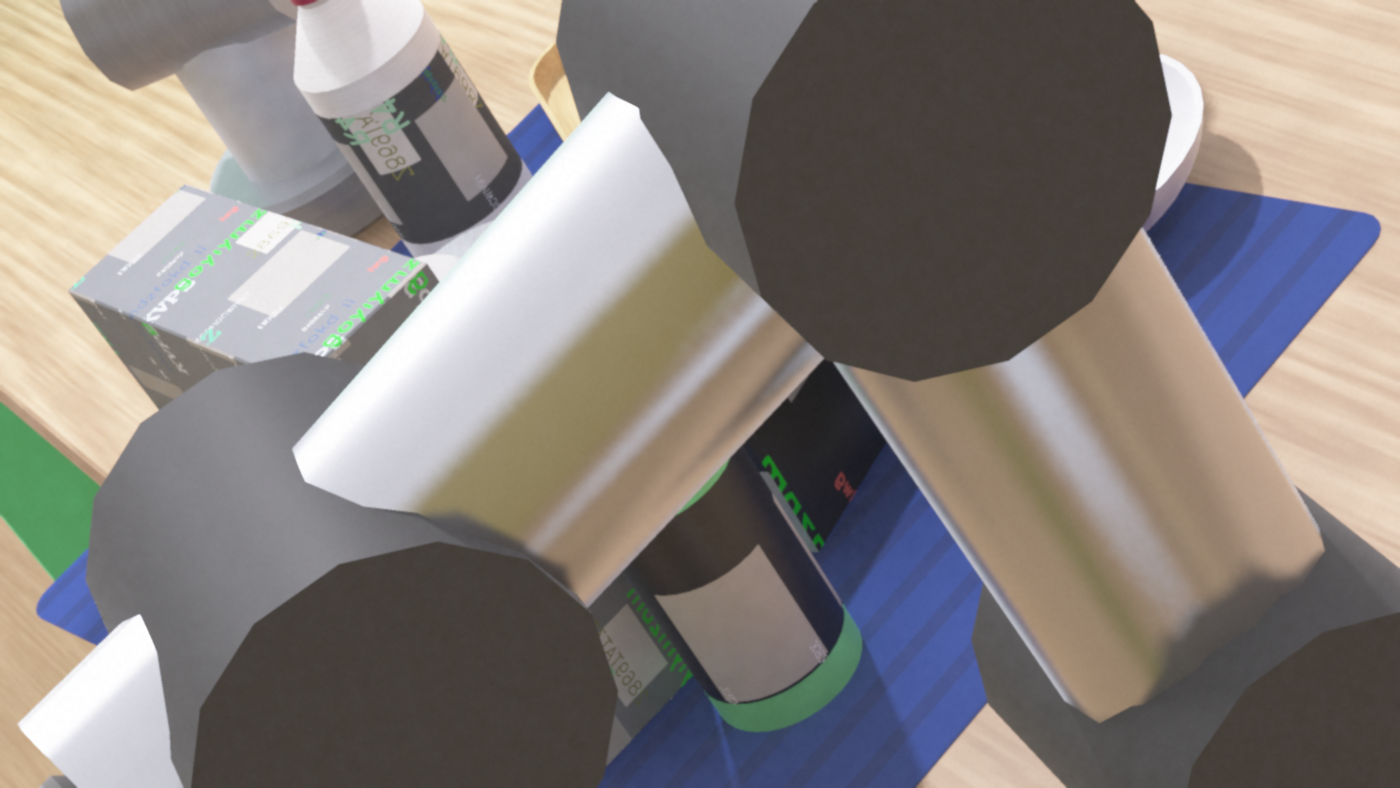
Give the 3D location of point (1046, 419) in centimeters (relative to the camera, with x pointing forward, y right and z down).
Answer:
(74.4, 8.0, 0.6)

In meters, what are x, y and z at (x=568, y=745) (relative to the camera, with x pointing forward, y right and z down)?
(0.760, -0.031, 0.083)

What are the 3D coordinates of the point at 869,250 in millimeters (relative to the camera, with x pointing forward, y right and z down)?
(686, 36, -31)

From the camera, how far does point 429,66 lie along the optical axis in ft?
4.79

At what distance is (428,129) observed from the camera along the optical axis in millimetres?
1467

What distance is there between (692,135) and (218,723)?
17.0cm

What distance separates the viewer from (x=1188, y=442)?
2.510ft

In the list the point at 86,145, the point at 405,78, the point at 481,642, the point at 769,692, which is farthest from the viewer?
the point at 86,145

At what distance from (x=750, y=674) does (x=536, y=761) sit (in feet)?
1.24

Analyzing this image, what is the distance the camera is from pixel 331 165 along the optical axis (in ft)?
5.14

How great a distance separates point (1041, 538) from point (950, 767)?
1.095ft

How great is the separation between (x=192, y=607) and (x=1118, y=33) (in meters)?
0.25

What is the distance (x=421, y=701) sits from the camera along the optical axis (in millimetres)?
739

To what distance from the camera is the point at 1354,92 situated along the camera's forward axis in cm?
126.9

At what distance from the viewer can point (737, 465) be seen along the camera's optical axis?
1.10 metres

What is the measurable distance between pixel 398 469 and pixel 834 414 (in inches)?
19.50

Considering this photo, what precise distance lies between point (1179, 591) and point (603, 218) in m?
0.17

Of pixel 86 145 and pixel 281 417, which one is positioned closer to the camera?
pixel 281 417

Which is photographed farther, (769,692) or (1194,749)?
(769,692)

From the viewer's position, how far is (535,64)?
1582mm

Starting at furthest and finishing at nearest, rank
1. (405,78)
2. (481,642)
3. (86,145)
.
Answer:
(86,145), (405,78), (481,642)

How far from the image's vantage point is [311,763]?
73.5 cm

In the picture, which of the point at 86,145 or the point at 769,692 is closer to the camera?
the point at 769,692
